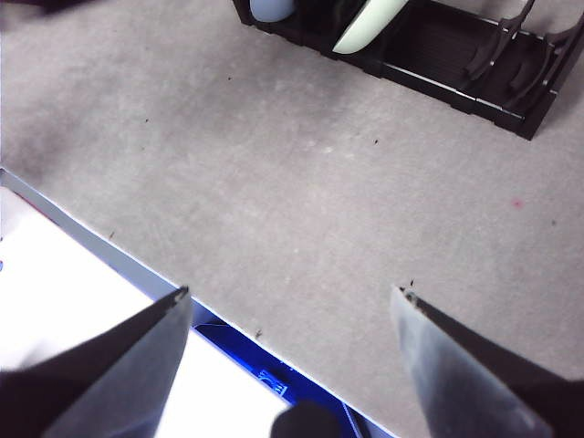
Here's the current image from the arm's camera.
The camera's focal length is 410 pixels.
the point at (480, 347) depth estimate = 3.7 in
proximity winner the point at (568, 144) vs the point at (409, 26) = the point at (568, 144)
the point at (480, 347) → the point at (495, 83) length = 17.3 in
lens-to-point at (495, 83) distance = 17.9 in
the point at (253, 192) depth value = 18.7 in
